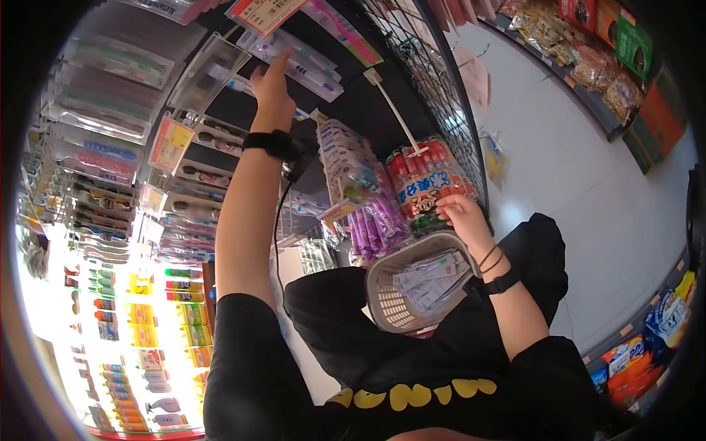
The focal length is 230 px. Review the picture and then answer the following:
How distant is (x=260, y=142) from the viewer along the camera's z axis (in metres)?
0.26

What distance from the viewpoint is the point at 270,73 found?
0.807ft

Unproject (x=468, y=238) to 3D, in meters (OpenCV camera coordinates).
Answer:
(0.175, 0.029, 0.331)

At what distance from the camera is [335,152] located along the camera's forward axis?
0.47 meters

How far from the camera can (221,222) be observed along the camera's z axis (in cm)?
24.4

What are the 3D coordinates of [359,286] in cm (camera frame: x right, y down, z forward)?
(0.1, 23.1, 75.8)

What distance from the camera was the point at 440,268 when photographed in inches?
28.53

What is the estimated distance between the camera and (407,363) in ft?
1.25

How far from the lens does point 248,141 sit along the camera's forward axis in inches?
10.34

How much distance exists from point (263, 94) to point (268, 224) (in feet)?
0.59

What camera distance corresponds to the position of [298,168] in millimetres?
310

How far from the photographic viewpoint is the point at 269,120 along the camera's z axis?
10.10 inches

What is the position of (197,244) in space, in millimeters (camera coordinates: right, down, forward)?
(-426, 65, 480)
